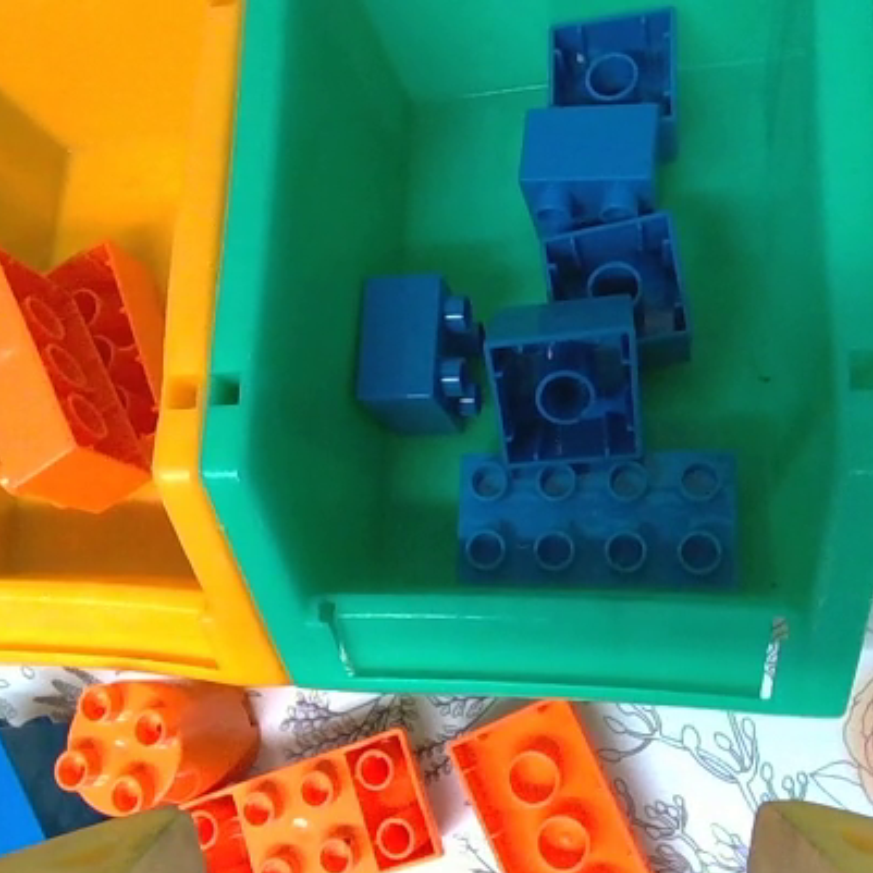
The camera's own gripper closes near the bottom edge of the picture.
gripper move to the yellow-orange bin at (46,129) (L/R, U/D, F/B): Left 13.1 centimetres, then up 7.2 centimetres, then forward 22.2 centimetres
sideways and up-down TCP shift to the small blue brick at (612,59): Right 3.7 centimetres, then up 8.7 centimetres
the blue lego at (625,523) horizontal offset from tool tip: Right 3.6 centimetres
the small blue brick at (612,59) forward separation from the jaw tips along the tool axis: 17.2 centimetres
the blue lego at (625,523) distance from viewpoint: 19.4 centimetres
